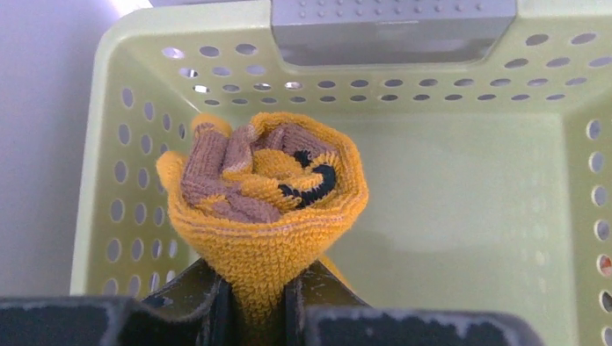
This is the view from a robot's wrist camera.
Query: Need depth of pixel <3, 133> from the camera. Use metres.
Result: 0.12 m
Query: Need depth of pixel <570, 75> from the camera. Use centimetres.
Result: 16 cm
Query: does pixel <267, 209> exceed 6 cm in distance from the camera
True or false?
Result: true
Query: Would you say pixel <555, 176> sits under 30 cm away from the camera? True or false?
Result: true
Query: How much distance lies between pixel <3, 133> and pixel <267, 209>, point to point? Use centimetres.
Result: 10 cm
